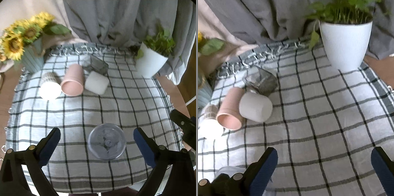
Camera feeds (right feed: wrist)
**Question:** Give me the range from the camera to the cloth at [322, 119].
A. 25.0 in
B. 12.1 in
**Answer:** B

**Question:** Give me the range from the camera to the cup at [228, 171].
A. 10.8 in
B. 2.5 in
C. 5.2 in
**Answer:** A

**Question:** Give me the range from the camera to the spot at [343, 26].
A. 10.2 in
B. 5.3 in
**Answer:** A

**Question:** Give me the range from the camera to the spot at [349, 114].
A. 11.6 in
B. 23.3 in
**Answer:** A

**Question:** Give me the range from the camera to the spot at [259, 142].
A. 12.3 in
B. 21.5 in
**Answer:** A

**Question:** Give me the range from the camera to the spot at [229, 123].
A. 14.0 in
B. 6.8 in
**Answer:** A

